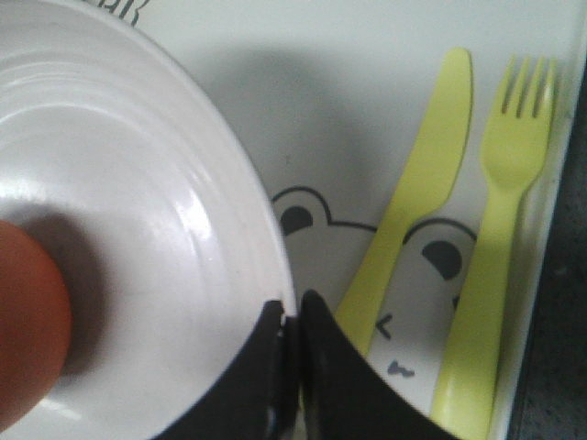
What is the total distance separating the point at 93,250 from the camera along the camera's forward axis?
0.502 ft

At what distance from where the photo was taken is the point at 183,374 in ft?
0.498

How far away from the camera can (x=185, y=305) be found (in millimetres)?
148

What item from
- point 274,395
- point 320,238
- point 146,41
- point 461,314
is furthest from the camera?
point 320,238

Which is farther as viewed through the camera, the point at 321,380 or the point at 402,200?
the point at 402,200

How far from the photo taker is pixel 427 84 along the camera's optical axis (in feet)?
0.698

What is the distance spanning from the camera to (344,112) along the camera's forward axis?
224mm

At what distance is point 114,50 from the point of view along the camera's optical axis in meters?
0.126

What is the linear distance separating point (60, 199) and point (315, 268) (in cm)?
11.4

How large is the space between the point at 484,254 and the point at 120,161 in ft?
0.474

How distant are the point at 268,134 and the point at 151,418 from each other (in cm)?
14.2

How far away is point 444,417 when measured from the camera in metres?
0.184

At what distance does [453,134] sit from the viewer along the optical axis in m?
0.203

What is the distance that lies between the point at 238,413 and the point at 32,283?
10.2 centimetres

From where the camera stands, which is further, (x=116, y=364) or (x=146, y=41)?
(x=116, y=364)

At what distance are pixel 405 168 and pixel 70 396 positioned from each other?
0.164 metres

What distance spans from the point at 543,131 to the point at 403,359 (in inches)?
4.43

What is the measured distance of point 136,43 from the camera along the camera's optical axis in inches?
4.78

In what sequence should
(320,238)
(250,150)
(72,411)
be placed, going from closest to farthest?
(72,411) < (320,238) < (250,150)

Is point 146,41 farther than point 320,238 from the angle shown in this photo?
No

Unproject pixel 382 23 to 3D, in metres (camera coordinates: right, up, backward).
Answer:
(0.045, 0.092, -0.226)

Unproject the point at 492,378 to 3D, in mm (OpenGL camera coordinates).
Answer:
(79, -66, -179)

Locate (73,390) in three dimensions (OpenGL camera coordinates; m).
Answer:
(-0.078, -0.065, -0.164)
